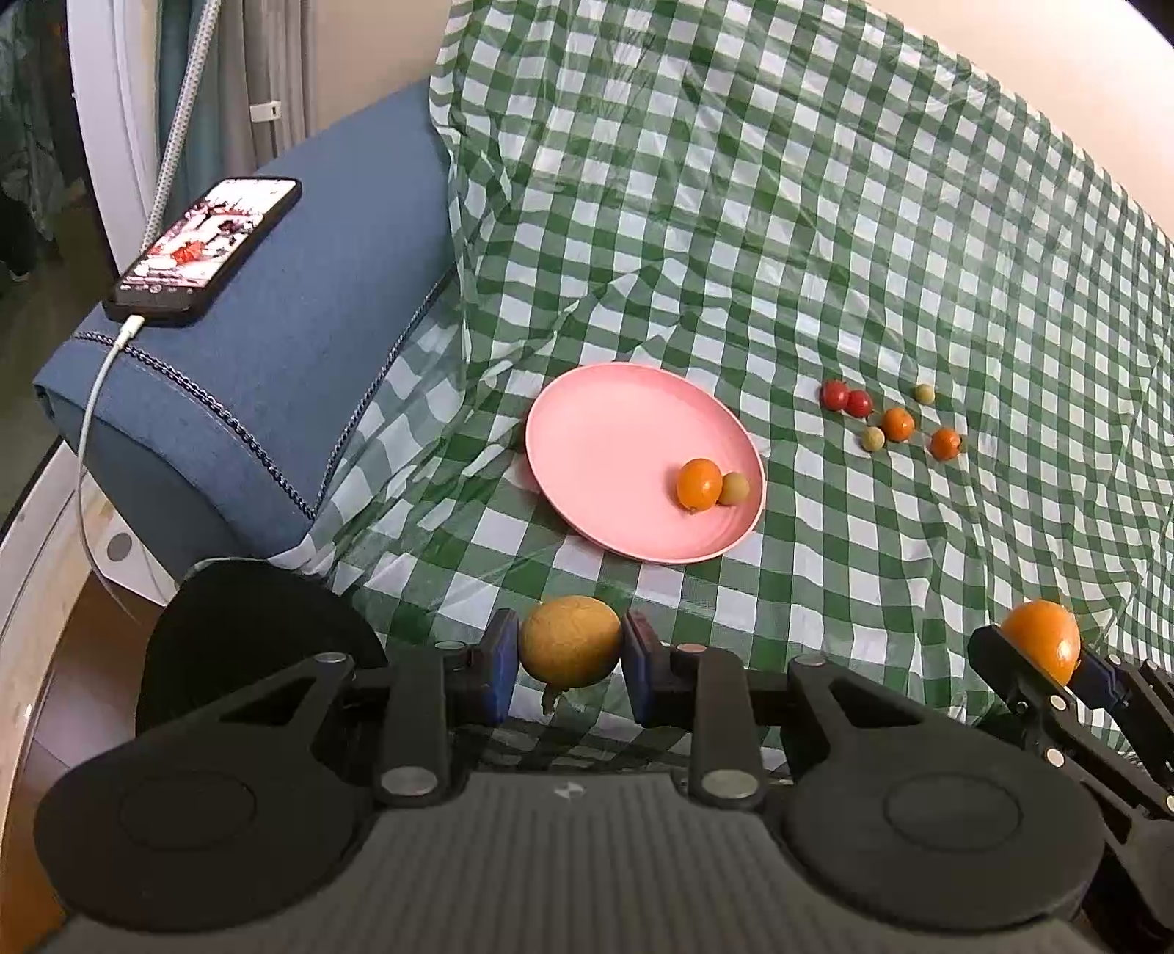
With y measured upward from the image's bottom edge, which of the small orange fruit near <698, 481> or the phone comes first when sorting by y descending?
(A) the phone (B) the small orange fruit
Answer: (A) the phone
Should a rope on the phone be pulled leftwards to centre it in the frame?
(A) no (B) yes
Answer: (A) no
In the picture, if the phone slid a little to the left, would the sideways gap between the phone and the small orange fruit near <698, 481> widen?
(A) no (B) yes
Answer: (B) yes
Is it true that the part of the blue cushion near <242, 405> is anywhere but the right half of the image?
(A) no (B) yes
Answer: (B) yes
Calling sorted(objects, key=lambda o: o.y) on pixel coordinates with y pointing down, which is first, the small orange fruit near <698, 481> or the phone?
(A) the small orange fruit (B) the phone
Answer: (B) the phone
